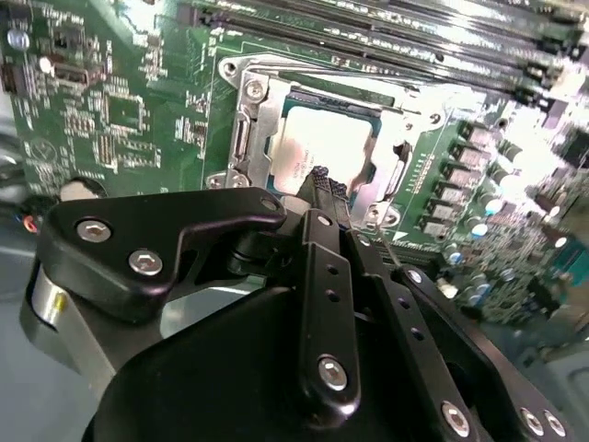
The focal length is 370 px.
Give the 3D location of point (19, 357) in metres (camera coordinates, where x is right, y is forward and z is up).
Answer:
(-0.128, 0.169, -0.065)

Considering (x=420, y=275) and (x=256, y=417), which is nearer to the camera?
(x=256, y=417)

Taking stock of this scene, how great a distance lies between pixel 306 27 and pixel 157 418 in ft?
0.47

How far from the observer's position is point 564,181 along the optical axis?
0.18 m

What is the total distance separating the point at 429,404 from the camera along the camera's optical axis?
0.07 metres

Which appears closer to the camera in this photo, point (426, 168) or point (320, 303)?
point (320, 303)

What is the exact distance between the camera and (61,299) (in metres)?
0.07

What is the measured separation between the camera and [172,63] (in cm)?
15.5

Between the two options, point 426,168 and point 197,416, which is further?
point 426,168

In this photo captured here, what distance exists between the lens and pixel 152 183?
187 mm

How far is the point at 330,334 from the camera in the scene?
7.0cm

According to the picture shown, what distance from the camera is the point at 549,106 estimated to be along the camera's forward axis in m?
0.14

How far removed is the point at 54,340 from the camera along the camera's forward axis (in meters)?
0.08

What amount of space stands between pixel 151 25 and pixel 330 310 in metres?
0.14

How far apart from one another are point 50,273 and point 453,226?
18.6 cm

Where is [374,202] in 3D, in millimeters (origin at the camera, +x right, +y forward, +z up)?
(41, 185, 9)

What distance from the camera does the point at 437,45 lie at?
0.15 m

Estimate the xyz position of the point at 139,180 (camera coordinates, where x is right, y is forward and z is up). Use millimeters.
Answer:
(-78, 186, 20)

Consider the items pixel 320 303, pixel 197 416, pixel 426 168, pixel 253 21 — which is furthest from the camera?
pixel 426 168

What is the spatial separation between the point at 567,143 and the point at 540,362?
0.11 m

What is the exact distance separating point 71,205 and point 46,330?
0.03 metres

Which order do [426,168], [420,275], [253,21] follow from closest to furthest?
1. [420,275]
2. [253,21]
3. [426,168]

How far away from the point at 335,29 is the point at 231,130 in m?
0.06
